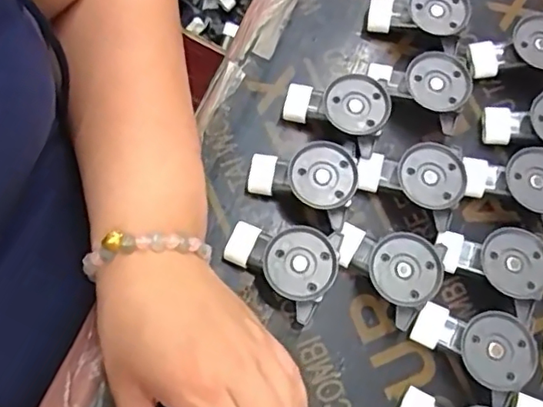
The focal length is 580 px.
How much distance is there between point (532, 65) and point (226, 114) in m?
0.215

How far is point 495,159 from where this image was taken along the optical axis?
0.394 metres

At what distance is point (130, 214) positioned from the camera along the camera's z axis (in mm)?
319

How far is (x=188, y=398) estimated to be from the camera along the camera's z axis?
10.70 inches

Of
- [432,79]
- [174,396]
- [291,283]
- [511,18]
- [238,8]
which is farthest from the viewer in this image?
[238,8]

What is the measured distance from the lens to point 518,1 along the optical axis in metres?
0.437

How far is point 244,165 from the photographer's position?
0.382 meters

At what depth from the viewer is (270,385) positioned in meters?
0.296

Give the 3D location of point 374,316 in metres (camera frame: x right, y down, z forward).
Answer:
(0.064, 0.071, 0.363)

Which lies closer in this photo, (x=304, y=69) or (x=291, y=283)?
(x=291, y=283)

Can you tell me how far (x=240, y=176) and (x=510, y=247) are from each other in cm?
17.4

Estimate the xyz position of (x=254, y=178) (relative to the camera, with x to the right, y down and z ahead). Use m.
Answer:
(-0.011, -0.016, 0.371)

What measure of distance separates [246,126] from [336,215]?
0.087 meters

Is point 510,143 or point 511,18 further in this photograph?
point 511,18

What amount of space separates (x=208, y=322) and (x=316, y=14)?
247 mm

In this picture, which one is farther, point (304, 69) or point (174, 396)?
point (304, 69)

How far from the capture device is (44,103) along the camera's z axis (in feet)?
0.945

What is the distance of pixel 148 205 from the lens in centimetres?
32.0

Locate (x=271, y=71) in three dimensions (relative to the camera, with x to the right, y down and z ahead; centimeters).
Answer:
(0.0, -9.3, 40.4)

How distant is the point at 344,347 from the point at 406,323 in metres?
0.041

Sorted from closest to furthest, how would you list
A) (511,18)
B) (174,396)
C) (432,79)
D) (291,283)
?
(174,396)
(291,283)
(432,79)
(511,18)

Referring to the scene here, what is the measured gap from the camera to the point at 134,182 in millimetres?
321

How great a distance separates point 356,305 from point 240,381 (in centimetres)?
11.0
